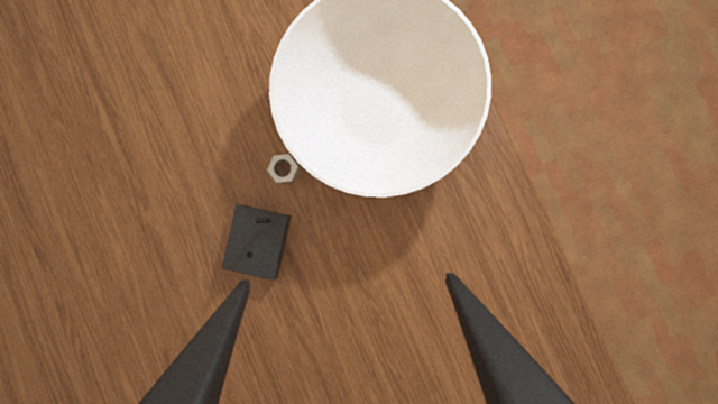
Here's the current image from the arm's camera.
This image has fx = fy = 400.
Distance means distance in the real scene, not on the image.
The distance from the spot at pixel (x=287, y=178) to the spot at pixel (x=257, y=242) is 6.6 centimeters.
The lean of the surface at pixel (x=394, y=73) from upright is 88°.
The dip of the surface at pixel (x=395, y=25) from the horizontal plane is 49°.
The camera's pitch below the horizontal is 86°.
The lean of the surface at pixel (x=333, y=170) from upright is 32°.
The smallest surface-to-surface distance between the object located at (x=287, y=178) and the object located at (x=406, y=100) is 2.5 centimeters.
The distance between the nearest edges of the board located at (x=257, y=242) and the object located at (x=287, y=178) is 2.8 centimeters.
